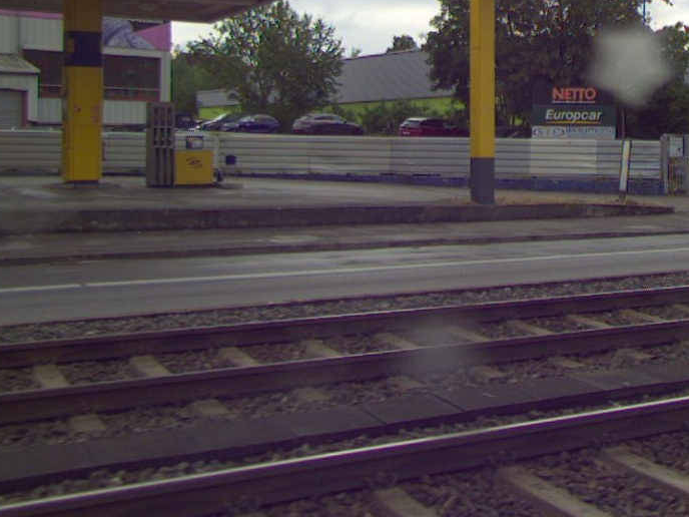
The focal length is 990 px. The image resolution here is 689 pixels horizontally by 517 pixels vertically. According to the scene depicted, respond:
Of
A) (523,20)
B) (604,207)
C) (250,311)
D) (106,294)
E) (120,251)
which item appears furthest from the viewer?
(523,20)

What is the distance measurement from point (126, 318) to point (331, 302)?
1868mm

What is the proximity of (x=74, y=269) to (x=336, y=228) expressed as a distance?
5.84m

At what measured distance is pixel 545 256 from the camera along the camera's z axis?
1443 cm

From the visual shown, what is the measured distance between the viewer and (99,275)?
13183 mm

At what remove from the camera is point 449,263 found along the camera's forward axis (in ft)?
46.5

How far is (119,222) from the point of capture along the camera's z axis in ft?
58.6

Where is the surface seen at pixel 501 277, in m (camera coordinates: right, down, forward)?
(1.96, 0.22, 12.19)

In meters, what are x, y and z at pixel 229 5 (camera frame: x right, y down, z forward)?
(-3.07, -6.56, 26.50)

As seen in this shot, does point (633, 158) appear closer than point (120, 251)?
No

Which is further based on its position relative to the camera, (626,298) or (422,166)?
(422,166)

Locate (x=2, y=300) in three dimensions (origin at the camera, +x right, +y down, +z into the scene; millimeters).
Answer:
(-3603, 386, 11104)

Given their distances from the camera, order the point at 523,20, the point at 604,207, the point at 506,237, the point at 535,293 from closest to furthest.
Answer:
the point at 535,293, the point at 506,237, the point at 604,207, the point at 523,20

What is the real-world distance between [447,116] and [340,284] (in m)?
45.1

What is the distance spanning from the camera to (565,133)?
2919 centimetres

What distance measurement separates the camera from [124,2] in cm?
2676

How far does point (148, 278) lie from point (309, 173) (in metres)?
17.9

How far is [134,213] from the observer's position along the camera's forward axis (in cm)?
1794

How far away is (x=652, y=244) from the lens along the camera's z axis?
16454 mm

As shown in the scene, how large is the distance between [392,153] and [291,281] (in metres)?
18.6

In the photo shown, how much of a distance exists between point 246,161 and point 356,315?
2259 centimetres

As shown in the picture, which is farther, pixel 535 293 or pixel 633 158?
pixel 633 158

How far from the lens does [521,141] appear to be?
29391 mm
